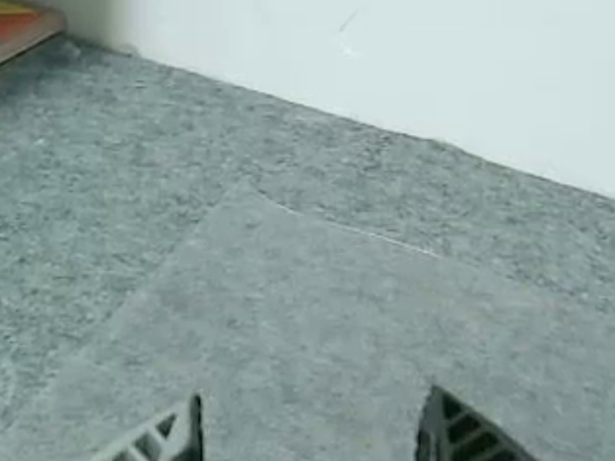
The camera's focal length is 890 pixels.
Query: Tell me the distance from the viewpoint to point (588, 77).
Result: 44.1 cm
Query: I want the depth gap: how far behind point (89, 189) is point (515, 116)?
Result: 6.3 cm
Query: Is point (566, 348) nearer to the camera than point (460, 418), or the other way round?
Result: point (460, 418)
